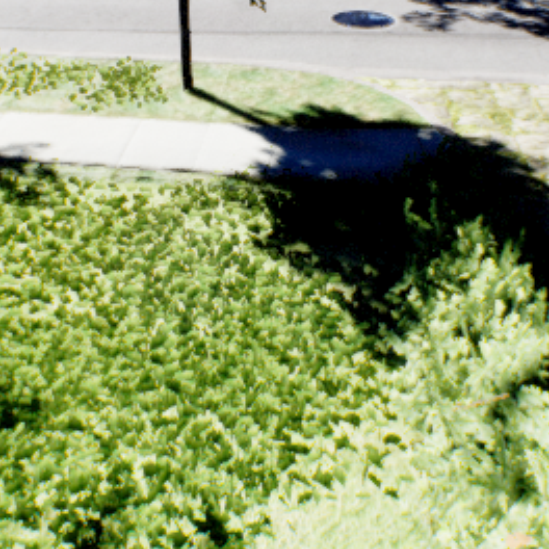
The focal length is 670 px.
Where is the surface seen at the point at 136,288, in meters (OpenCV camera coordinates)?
(-1.09, 0.07, 5.31)

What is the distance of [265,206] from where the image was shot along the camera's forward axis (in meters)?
6.54

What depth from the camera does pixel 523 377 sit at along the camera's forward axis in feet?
13.2

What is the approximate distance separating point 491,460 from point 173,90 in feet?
21.2

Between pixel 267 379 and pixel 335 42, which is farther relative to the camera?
pixel 335 42

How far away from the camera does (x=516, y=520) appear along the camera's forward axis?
3.49 metres

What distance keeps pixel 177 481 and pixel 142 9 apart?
10121 mm

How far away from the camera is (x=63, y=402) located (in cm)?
430

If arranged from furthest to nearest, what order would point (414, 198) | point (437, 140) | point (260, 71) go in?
point (260, 71)
point (437, 140)
point (414, 198)

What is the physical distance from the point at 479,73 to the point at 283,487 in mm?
7402

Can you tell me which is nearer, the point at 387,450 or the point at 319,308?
the point at 387,450

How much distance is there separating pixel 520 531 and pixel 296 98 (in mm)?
6146

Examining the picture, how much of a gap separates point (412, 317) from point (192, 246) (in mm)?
2049

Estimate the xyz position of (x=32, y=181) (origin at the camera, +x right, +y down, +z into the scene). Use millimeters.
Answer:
(-2553, -991, 6846)

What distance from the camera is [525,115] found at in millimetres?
8288

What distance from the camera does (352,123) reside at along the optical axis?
7.93m

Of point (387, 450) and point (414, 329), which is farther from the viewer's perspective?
point (414, 329)

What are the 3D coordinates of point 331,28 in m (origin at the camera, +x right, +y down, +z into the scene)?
(0.99, -4.25, 10.90)

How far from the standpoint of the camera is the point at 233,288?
5.34 meters

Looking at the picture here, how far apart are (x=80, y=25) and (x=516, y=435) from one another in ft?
32.9

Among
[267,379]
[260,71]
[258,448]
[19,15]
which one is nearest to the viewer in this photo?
[258,448]

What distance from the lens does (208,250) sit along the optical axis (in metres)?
5.82

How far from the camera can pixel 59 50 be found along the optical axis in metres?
10.00
